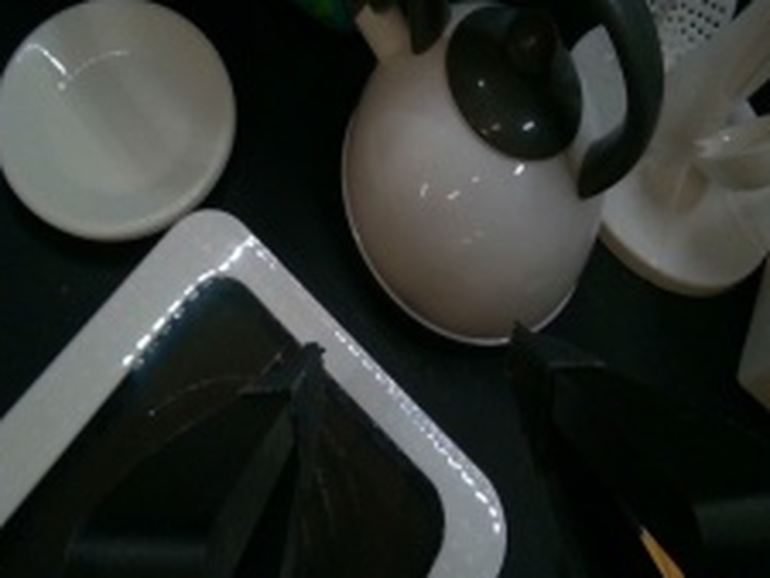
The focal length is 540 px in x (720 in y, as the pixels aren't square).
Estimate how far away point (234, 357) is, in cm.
19.7
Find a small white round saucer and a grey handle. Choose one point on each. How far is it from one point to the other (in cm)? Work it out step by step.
Small white round saucer: at (114, 111), depth: about 25.2 cm
Grey handle: at (624, 25), depth: about 16.9 cm
Offset across the image: about 20.4 cm
Depth offset = 25.2 - 16.9 = 8.3 cm
Total distance = sqrt(offset across the image^2 + depth offset^2) = sqrt(20.4^2 + 8.3^2) = 22.0 cm
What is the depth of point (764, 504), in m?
0.07
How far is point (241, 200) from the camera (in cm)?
25.4
